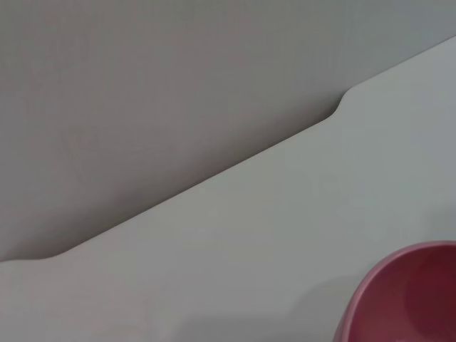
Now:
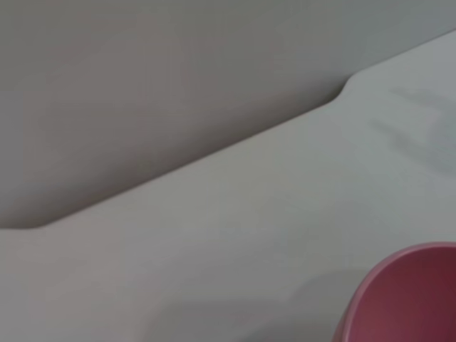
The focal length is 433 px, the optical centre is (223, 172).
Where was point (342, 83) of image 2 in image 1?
[339, 98]
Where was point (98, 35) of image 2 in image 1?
[101, 74]
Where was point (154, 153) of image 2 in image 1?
[161, 178]
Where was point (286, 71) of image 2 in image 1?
[282, 91]
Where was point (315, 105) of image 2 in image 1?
[314, 120]
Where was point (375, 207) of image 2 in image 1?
[376, 219]
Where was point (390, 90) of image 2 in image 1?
[385, 102]
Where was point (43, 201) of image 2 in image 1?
[57, 231]
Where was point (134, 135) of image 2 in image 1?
[140, 162]
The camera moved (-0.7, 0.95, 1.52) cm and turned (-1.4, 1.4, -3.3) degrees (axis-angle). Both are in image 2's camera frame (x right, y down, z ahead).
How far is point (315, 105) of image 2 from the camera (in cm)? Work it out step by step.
Same point in image 1: (314, 120)
Lens distortion: small
Without the rotation = (314, 120) rotated by (1.4, -1.4, 3.3) degrees = (306, 115)
Shift in y = 115 − 105 = 10 px
Pixels from centre = 115 − 172 = -57 px
Depth = (focal length × move down − pixels from centre × move ahead) ÷ shift = (433 × 0.95 − (-57) × 1.52) ÷ 10 = (411.35 − (-86.64)) ÷ 10 = 497.99 ÷ 10 = 49.8 cm
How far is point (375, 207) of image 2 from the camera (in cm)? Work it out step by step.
Same point in image 1: (376, 219)
Lens distortion: small
Without the rotation = (376, 219) rotated by (1.4, -1.4, 3.3) degrees = (361, 216)
Shift in x = 361 − 375 = -14 px
Pixels from centre = 361 − 223 = 138 px
Depth = (focal length × move right − pixels from centre × move ahead) ÷ shift = (433 × (-0.7) − 138 × 1.52) ÷ (-14) = (-303.1 − 209.76) ÷ (-14) = -512.86 ÷ (-14) = 36.6 cm
